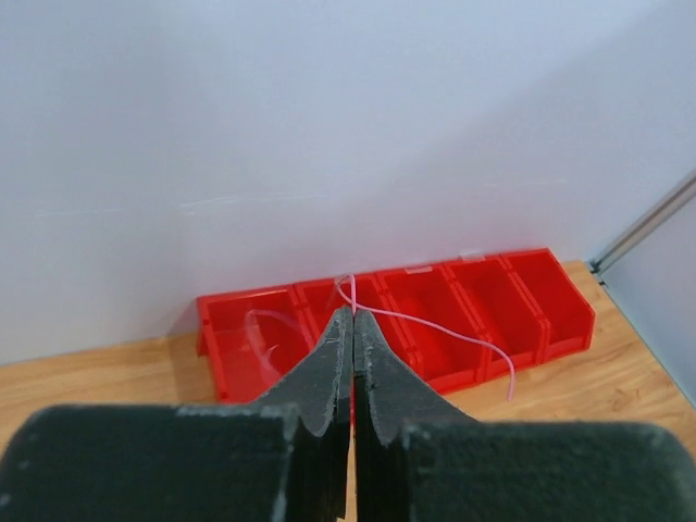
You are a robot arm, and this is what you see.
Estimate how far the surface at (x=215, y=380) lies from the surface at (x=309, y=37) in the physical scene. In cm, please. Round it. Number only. 35
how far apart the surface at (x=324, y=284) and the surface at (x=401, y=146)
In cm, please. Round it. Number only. 23
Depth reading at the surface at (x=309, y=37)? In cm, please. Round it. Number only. 35
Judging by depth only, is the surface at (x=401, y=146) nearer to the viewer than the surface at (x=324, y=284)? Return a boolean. true
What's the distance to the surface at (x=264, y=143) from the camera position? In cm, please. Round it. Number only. 41
